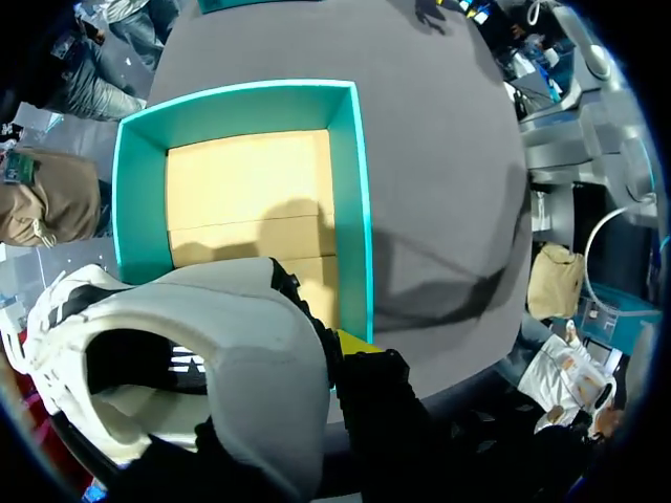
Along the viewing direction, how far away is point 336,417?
419 millimetres
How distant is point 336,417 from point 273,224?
457 millimetres
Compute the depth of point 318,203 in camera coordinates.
343 millimetres
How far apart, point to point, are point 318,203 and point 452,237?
279 millimetres
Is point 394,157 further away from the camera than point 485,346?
no
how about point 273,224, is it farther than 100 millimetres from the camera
yes
